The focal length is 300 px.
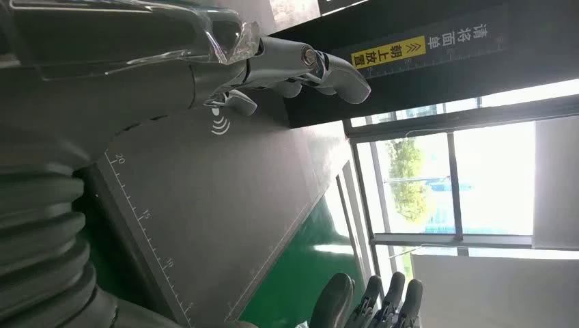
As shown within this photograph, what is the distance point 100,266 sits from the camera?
0.579ft
